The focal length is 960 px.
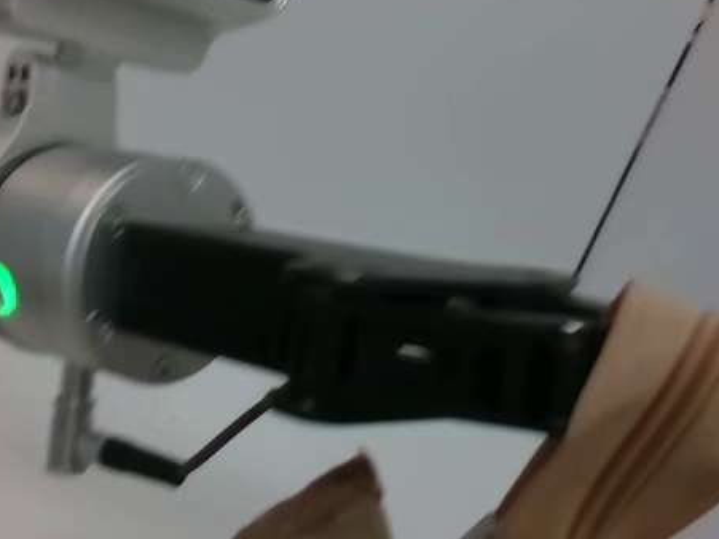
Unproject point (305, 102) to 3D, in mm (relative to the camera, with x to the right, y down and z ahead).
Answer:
(-40, -122, 706)

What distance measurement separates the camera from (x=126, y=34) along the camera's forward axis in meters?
0.28

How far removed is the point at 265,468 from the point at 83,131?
0.33 metres

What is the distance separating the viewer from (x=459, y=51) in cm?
69.8

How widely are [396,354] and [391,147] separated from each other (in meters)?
0.57

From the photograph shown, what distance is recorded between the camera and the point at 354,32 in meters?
0.68

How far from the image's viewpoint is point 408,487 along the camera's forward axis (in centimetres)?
59.8

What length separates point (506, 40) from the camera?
697 millimetres

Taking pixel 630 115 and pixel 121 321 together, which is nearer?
pixel 121 321

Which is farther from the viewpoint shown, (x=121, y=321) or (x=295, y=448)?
(x=295, y=448)

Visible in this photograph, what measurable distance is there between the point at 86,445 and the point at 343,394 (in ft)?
0.37

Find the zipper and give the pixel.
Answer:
(633, 488)

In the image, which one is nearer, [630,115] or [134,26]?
[134,26]

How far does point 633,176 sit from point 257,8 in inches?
21.12

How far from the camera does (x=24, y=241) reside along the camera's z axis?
235mm

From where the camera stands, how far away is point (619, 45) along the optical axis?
708 millimetres

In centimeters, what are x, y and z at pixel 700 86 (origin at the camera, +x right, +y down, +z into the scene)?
(25.5, -13.6, 71.0)

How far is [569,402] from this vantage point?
0.16m
